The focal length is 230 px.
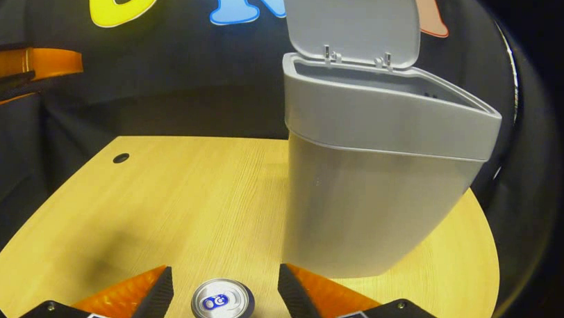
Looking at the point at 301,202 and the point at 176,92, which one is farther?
the point at 176,92

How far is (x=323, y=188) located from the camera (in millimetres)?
196

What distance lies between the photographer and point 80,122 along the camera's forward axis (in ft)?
1.862

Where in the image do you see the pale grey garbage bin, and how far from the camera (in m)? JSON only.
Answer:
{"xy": [367, 184], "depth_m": 0.185}

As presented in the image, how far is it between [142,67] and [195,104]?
0.202 m

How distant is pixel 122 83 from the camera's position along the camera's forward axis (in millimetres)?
504

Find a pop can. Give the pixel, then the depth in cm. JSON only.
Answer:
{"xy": [223, 302], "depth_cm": 13.9}

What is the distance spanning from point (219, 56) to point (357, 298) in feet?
1.832

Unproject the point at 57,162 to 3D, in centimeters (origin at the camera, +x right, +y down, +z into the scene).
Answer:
(-94.7, -0.9, 58.5)

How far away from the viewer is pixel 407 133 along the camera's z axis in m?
0.156

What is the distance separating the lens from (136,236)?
0.323 metres

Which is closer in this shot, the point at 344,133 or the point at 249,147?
the point at 344,133

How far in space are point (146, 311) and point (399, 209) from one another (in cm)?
22.9

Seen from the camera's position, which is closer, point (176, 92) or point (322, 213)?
point (322, 213)

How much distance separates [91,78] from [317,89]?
2.447 feet

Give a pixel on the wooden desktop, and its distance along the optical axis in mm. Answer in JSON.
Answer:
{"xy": [167, 210], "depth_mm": 387}

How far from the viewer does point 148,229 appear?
0.343m

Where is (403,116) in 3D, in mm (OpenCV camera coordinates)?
(95, -37, 148)

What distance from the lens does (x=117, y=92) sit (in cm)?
52.4

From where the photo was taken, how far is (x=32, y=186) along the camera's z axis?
465 mm
